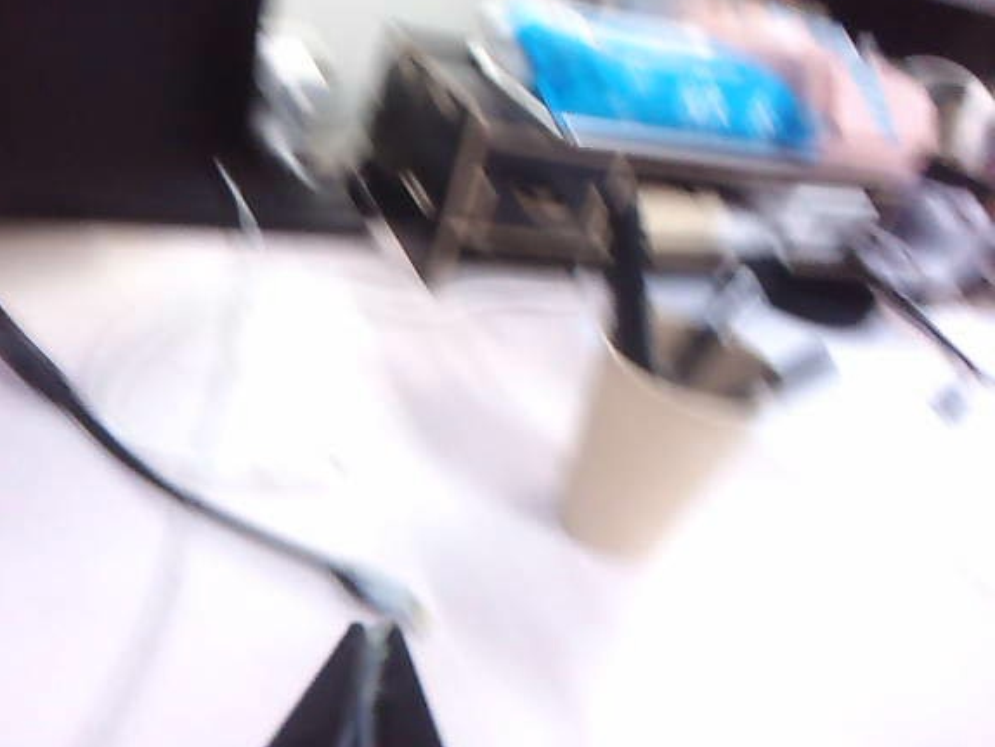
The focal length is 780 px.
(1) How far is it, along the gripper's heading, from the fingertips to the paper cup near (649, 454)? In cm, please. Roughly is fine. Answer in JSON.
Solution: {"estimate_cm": 17}
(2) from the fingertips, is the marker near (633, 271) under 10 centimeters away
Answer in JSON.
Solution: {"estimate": false}
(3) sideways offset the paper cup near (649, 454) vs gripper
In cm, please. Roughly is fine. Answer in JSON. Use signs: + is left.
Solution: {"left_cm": -8}
